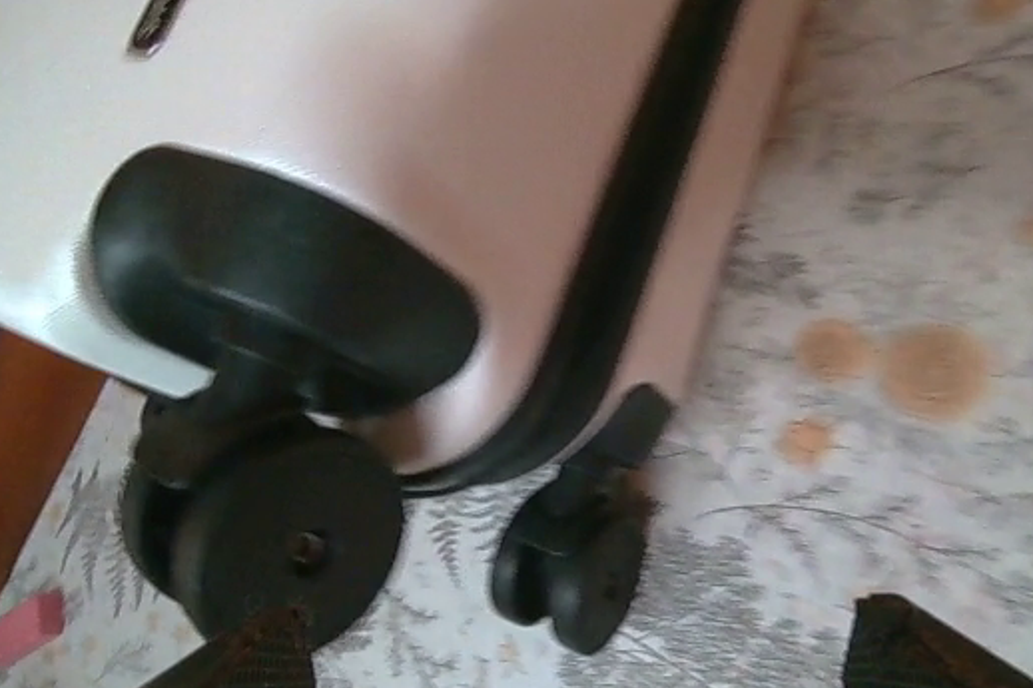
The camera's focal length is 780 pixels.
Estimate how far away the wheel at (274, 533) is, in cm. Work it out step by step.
Physical size ~ 5.4 cm
Edges: (178, 524), (398, 545)
Size in the image = sqrt((398 - 178)**2 + (545 - 524)**2) = 221 px
Depth = focal length * physical size / size in the image = 780 * 5.4 / 221 = 19.1 cm
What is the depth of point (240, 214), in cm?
16.7
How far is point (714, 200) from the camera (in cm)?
30.0
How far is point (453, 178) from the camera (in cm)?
18.3
